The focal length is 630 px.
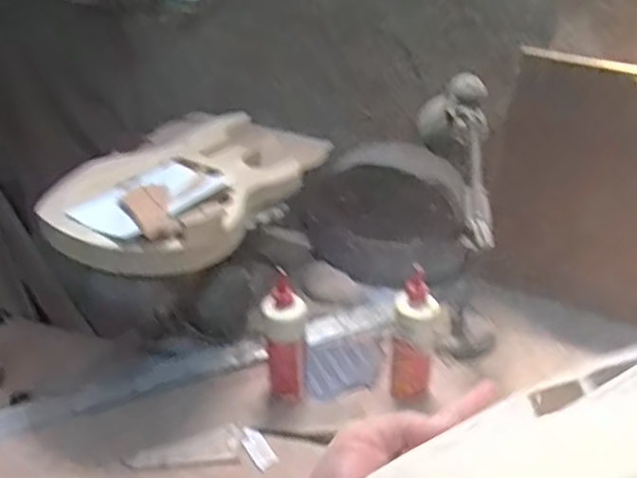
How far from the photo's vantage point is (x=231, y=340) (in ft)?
3.722

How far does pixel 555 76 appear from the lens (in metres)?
0.990

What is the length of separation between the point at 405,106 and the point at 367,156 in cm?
13.6

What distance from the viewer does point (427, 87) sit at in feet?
4.192

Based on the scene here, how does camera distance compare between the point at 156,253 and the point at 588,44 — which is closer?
the point at 156,253

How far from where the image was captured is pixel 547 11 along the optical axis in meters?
1.125

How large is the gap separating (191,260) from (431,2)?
69.7 centimetres

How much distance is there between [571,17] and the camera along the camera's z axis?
1113 mm

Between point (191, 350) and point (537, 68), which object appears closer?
point (537, 68)

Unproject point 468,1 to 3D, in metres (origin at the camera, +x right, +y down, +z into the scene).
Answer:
(0.280, -0.442, 1.168)

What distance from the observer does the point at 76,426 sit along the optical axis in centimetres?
98.6

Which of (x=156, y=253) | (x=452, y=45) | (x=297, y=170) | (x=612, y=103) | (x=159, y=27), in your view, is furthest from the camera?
(x=159, y=27)

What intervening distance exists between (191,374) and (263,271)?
0.253 meters

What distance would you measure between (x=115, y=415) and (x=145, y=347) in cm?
14.3

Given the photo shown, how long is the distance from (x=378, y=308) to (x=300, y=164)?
1.043 feet

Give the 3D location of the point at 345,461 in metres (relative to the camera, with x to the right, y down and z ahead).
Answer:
(0.017, 0.136, 0.384)

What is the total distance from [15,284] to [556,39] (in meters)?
1.641

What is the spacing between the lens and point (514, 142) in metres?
1.130

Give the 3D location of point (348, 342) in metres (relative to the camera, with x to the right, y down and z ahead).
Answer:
(0.056, 0.195, 1.181)

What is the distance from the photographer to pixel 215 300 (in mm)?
1159

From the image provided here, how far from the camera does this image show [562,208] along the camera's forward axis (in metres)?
1.140

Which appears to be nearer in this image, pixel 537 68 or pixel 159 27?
pixel 537 68

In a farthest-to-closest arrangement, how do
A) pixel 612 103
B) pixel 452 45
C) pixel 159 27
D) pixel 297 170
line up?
1. pixel 159 27
2. pixel 452 45
3. pixel 297 170
4. pixel 612 103
